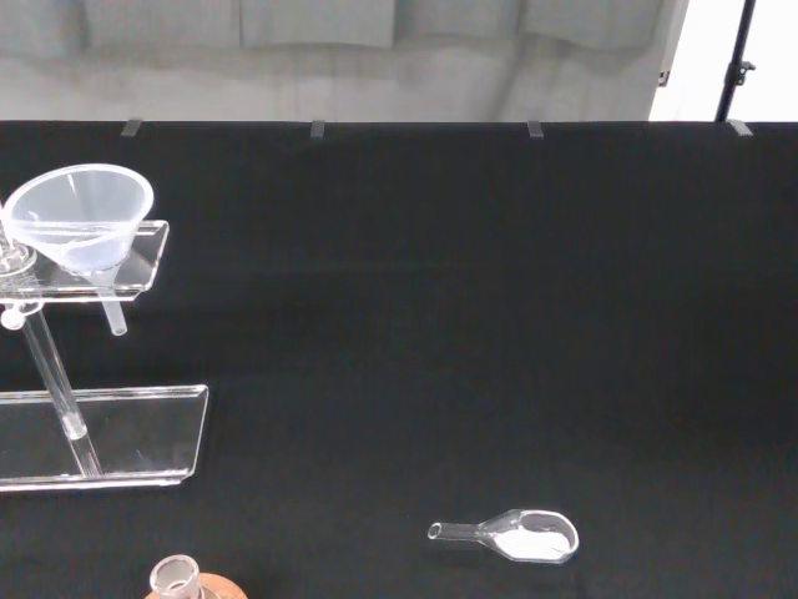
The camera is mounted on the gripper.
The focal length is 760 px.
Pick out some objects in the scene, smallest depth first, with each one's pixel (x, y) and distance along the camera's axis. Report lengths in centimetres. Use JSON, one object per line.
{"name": "clear plastic funnel stand", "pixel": [84, 219], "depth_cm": 50.9}
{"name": "glass flask", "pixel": [543, 537], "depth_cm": 55.9}
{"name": "black tripod stand", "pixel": [736, 73], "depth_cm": 130.1}

